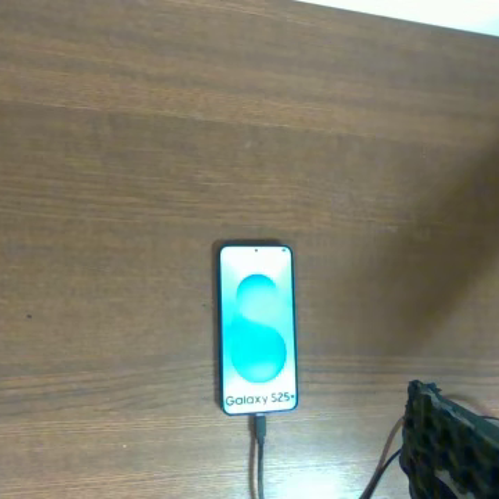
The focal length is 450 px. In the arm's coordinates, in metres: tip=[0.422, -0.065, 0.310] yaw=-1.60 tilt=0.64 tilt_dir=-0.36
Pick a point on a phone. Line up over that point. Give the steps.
Phone: pixel (255, 269)
Spot straight below the gripper: (112, 338)
Gap right in the image ≈ 0.133 m
Gap up in the image ≈ 0.065 m
Image right, in the arm's axes = (cos(yaw), sin(yaw)) = (cos(-1.60), sin(-1.60)) = (-0.029, -1.000)
Image up, in the arm's axes = (-sin(yaw), cos(yaw)) = (1.000, -0.029)
Move = gap right · image right + gap up · image up = 0.133 · (-0.029, -1.000) + 0.065 · (1.000, -0.029) = (0.061, -0.135) m
New position = tip + move = (0.422, -0.065) + (0.061, -0.135) = (0.483, -0.200) m
Length of the move = √(0.061² + (-0.135)²) = 0.148 m
Lined up before the move (within 0.02 m)? 0.148 ≥ 0.02, so no
